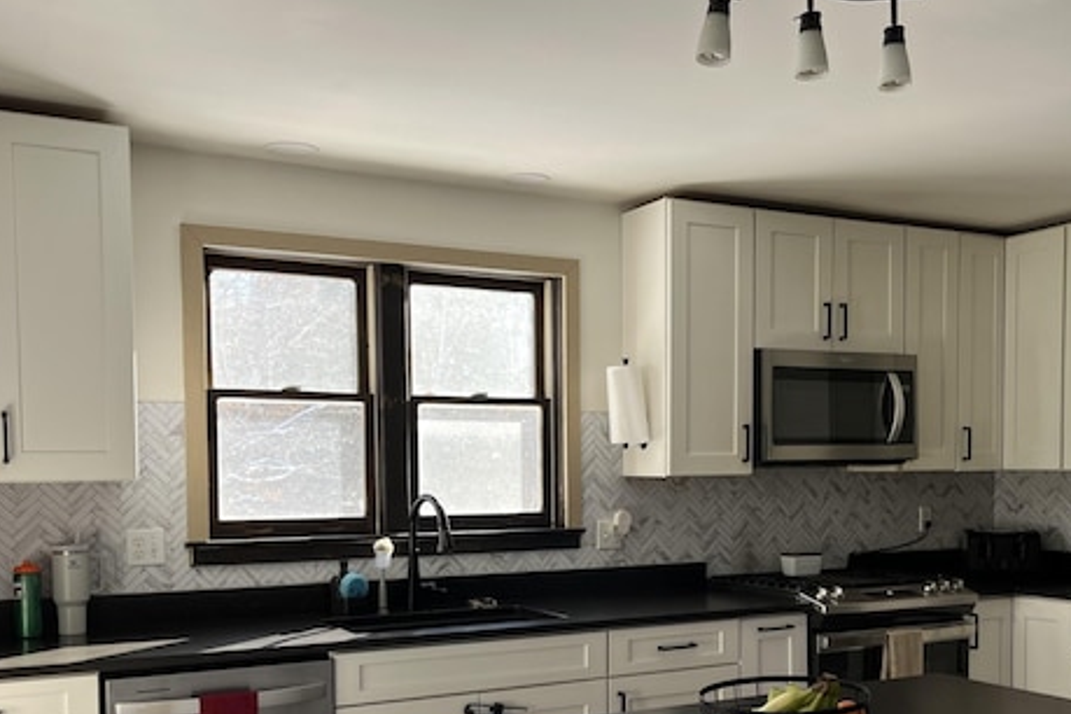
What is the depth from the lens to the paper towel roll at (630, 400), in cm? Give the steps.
Edge pixels: (625, 363), (630, 448)
Actual size across the view ≈ 30.4 cm
Apparent size = √((630 - 625)² + (448 - 363)²) = 85 px
Focal length ≈ 1140 px
Depth = focal length × actual size / apparent size = 1140 × 30.4 / 85 = 407.7 cm
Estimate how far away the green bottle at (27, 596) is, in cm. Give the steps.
Edge pixels: (27, 560), (28, 642)
Actual size across the view ≈ 23.3 cm
Apparent size = √((28 - 27)² + (642 - 560)²) = 82 px
Depth = focal length × actual size / apparent size = 1140 × 23.3 / 82 = 323.9 cm
